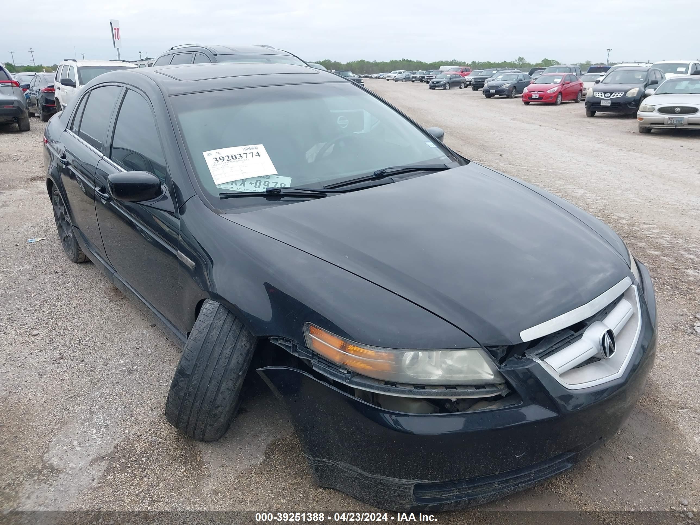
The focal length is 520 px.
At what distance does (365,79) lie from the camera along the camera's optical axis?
58812 mm

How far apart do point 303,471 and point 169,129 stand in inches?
68.8

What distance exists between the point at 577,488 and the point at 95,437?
216cm

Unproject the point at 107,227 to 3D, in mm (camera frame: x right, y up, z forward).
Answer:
(-1514, 220, 3264)

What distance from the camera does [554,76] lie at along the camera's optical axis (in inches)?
819

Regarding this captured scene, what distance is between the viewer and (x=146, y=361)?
3.10m

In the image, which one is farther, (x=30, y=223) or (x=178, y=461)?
(x=30, y=223)

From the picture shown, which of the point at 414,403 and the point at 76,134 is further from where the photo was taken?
the point at 76,134

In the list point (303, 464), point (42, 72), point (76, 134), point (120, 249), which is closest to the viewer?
point (303, 464)

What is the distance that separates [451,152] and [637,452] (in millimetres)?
1953

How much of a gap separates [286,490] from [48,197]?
6190 mm

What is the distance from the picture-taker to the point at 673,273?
3.97 metres

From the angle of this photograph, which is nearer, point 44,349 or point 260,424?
point 260,424

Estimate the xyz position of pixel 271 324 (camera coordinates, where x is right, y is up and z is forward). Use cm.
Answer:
(-29, -23, 195)

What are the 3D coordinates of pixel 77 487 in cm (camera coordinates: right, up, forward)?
(-114, -94, 218)

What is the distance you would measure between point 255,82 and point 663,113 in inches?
437

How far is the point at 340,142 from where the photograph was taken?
2.87m

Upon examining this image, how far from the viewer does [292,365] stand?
6.34 feet

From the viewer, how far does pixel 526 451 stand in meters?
1.75

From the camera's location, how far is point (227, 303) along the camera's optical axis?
83.0 inches

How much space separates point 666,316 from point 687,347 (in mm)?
401

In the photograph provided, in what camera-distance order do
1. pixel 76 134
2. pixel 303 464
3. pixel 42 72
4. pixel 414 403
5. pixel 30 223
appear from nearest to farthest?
pixel 414 403, pixel 303 464, pixel 76 134, pixel 30 223, pixel 42 72

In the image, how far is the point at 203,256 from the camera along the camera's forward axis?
7.41ft
